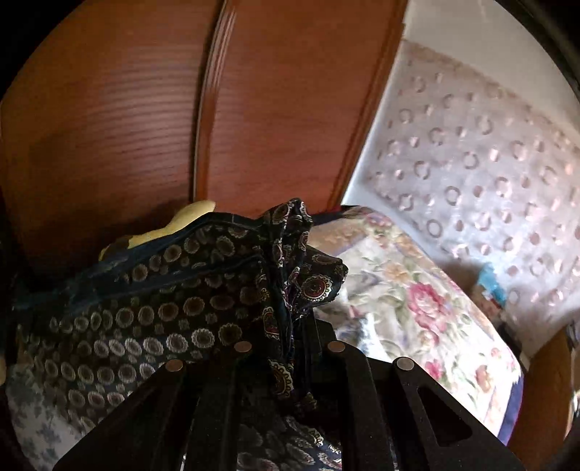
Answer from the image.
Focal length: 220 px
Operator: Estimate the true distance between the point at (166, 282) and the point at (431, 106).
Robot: around 47.0 inches
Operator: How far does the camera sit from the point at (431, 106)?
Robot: around 29.6 inches
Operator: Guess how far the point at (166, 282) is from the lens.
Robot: around 6.3 inches
